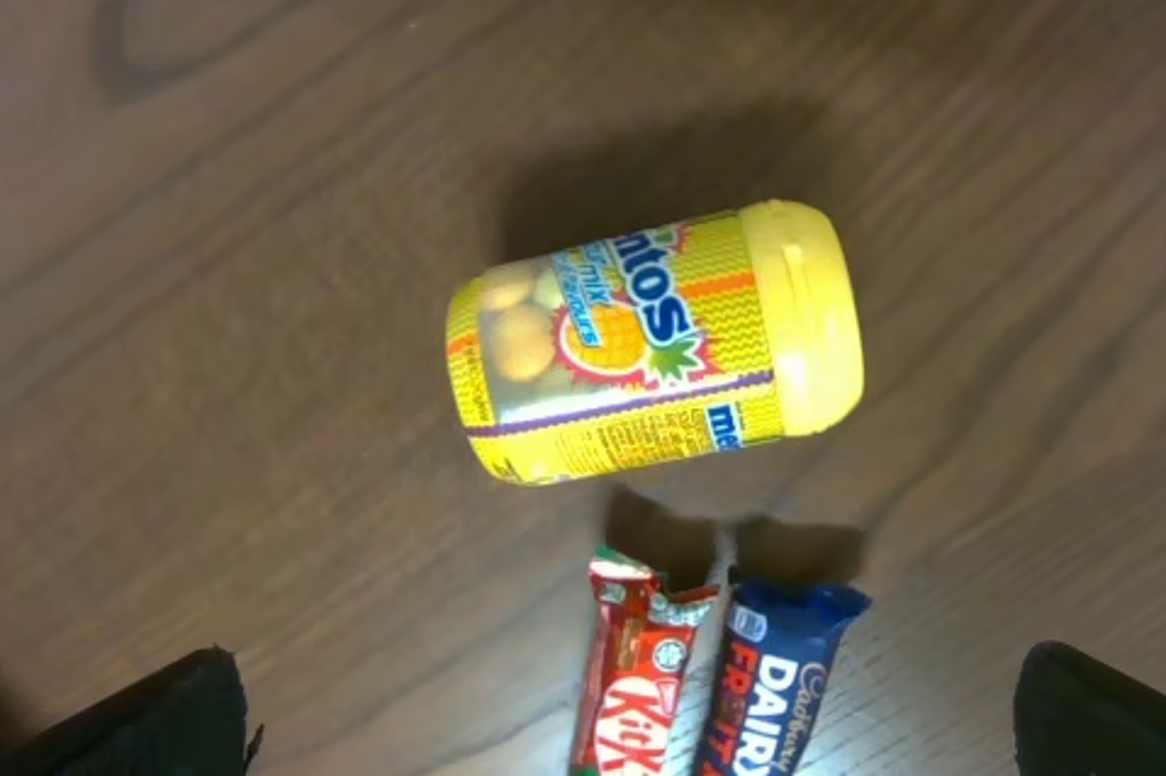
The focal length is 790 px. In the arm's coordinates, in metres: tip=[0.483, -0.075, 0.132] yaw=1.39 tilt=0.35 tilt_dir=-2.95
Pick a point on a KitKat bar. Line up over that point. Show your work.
KitKat bar: at (651, 616)
Going straight down, the gripper lands at: (684, 489)
Gap right in the picture ≈ -0.008 m
Gap up in the picture ≈ -0.033 m
Picture right, in the arm's axes = (cos(yaw), sin(yaw)) = (cos(1.39), sin(1.39)) = (0.180, 0.984)
Picture up, in the arm's axes = (-sin(yaw), cos(yaw)) = (-0.984, 0.180)
Move = gap right × picture right + gap up × picture up = -0.008 × (0.180, 0.984) + (-0.033) × (-0.984, 0.180) = (0.031, -0.014) m
Goal = tip + move = (0.483, -0.075) + (0.031, -0.014) = (0.514, -0.089) m
Length of the move = √(0.031² + (-0.014)²) = 0.034 m
Lined up before moving (within 0.02 m)? 0.034 ≥ 0.02, so no
